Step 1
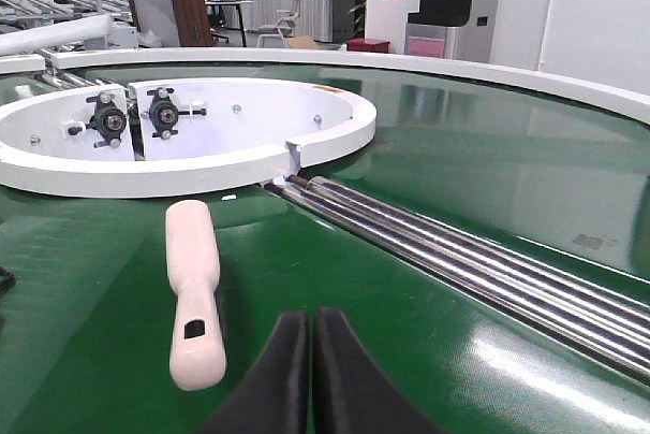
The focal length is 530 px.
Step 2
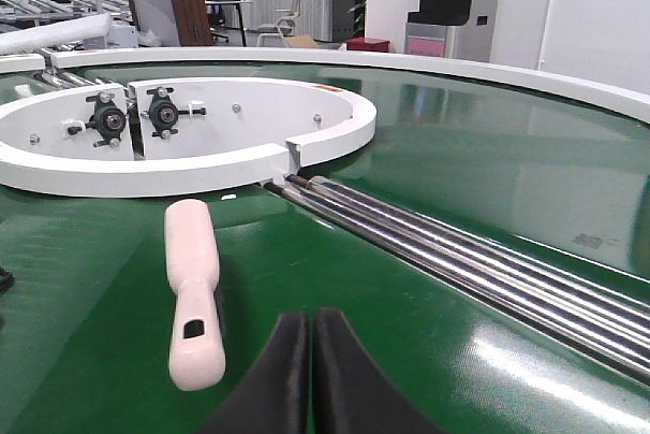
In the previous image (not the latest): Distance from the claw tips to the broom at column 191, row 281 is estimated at 0.244 metres.
